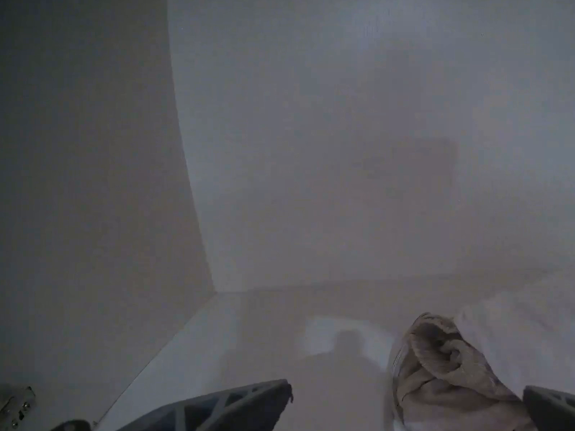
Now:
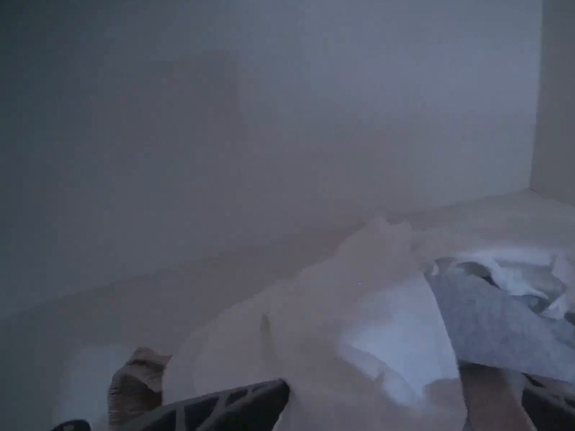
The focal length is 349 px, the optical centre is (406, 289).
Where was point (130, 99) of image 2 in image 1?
[382, 162]
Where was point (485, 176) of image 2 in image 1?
out of view
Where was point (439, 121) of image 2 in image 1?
out of view
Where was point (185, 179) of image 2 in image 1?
[406, 222]
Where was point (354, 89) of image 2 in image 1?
[530, 175]
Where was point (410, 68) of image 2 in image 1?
[571, 164]
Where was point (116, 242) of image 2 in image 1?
[347, 255]
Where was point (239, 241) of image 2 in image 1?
[429, 270]
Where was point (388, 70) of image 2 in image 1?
[556, 164]
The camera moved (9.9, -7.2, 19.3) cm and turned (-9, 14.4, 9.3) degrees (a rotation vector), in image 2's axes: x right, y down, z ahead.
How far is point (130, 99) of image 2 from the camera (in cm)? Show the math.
In image 1: (382, 162)
Lens distortion: too large to triangulate
Estimated depth ≈ 35.9 cm
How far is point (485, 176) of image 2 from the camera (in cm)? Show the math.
In image 1: out of view, so can't triangulate
Estimated depth ≈ 60.9 cm
